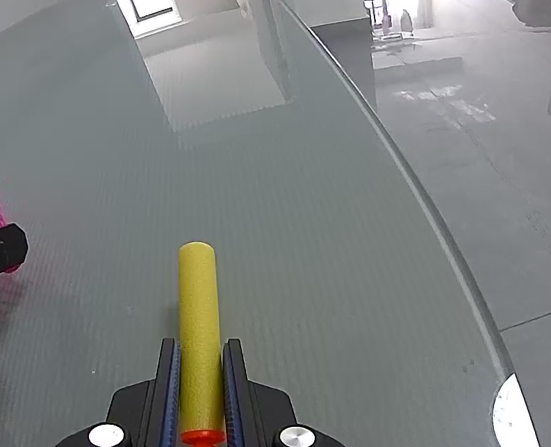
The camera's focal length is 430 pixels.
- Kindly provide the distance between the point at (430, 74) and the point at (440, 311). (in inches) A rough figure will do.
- 71 inches
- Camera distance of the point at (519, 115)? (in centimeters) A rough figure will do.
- 142 centimeters
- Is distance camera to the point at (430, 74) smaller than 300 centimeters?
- yes
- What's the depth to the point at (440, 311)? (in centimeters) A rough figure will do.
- 14 centimeters
